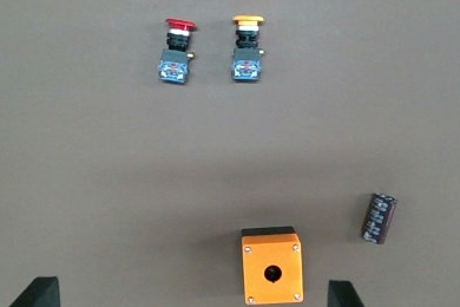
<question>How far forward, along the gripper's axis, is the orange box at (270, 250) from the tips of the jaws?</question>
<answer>The orange box at (270, 250) is 38.6cm ahead.</answer>
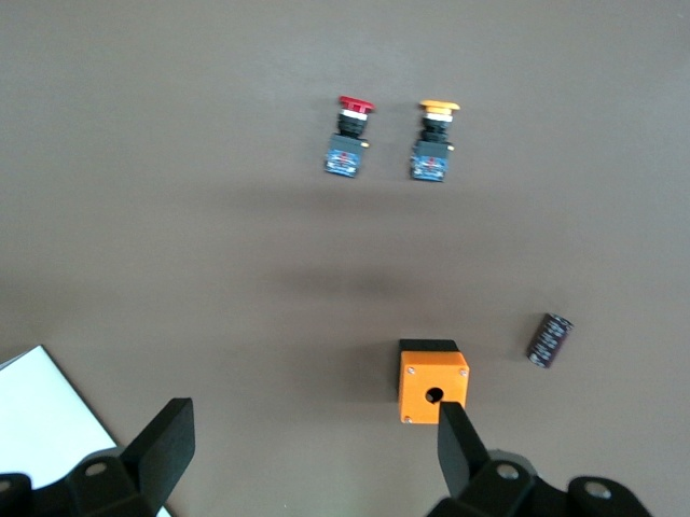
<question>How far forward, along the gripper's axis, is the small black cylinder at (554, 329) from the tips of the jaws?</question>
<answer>The small black cylinder at (554, 329) is 32.7cm ahead.</answer>
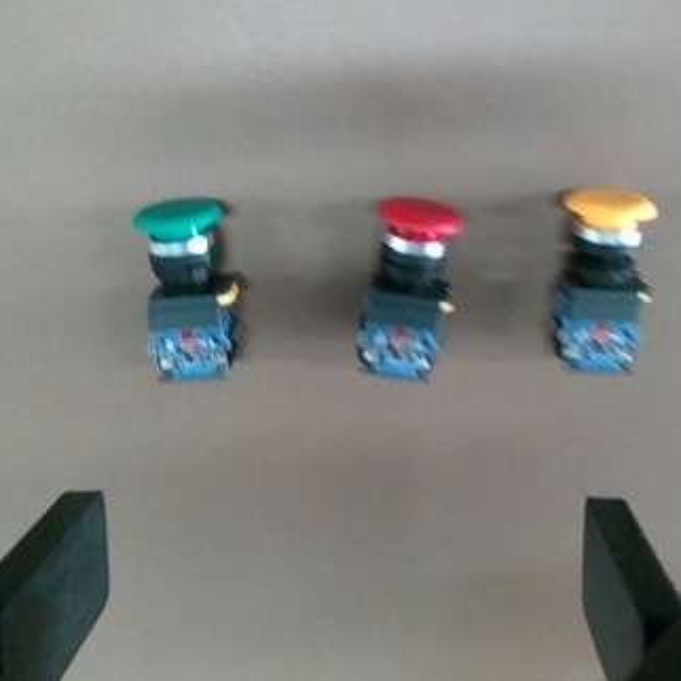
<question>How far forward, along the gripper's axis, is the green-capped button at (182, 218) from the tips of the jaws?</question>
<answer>The green-capped button at (182, 218) is 19.7cm ahead.</answer>
